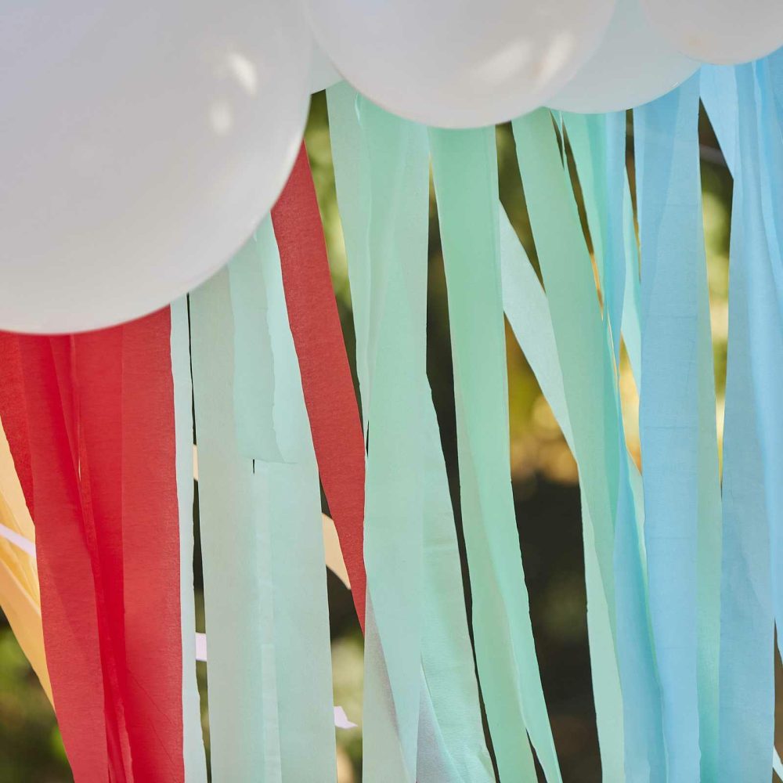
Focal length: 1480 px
Range to the coral red streamer near (322, 367)?
[1] 113.1 cm
[2] 80.6 cm
-> 1
How wide must the gripper open to fit around the crepe paper streamer near (229, 555)?
[1] 4.5 cm
[2] 2.1 cm
-> 1
